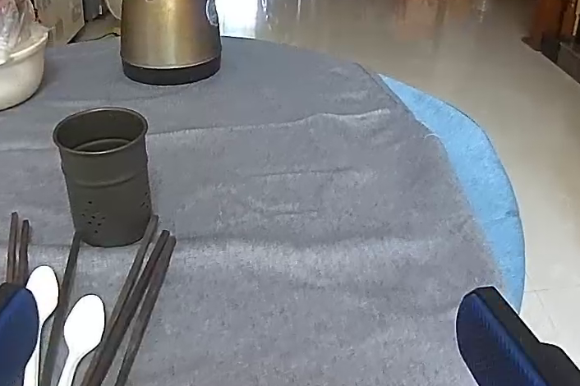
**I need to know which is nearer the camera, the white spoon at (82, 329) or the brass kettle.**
The white spoon, I think.

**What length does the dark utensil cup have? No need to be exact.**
12 centimetres or so.

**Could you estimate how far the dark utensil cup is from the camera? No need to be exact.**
Approximately 42 centimetres.

